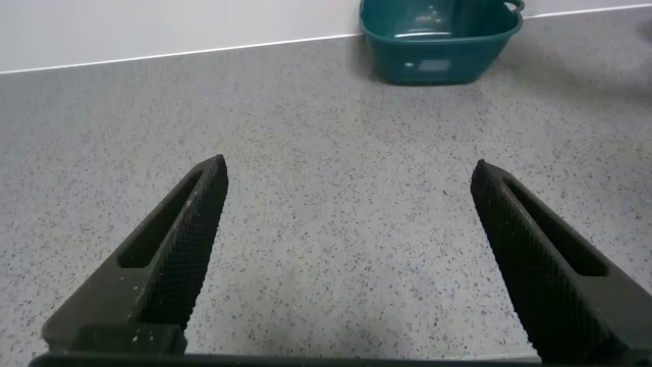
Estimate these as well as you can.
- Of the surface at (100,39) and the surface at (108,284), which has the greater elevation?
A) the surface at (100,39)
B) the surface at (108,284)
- B) the surface at (108,284)
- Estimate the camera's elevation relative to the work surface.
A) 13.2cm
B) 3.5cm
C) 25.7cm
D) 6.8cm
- C) 25.7cm
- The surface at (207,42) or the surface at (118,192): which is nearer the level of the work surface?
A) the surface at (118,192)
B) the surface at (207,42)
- A) the surface at (118,192)
